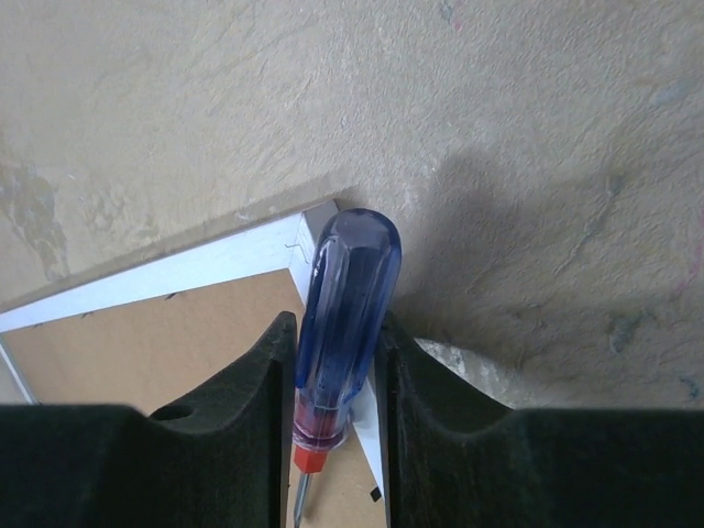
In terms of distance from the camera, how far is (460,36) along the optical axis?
0.352ft

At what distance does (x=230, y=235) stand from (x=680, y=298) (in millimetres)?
142

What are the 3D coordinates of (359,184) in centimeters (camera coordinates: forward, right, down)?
(13.8, 0.2, -2.3)

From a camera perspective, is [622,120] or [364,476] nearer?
[622,120]

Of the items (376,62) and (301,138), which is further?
(301,138)

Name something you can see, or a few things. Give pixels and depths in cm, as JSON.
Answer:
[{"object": "screwdriver", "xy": [347, 295], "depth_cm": 11.7}]

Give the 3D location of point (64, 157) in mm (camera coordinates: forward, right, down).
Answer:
(241, -148, -55)

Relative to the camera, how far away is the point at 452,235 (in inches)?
4.98

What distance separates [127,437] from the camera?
3.6 cm

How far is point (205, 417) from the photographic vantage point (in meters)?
0.069

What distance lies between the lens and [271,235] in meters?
0.163

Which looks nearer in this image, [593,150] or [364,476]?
[593,150]

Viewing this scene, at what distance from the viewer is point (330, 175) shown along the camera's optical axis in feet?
0.470

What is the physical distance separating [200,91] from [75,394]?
317 mm

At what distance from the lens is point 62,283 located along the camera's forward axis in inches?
12.15

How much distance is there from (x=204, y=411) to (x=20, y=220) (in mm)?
316

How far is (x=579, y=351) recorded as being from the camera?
11.8cm
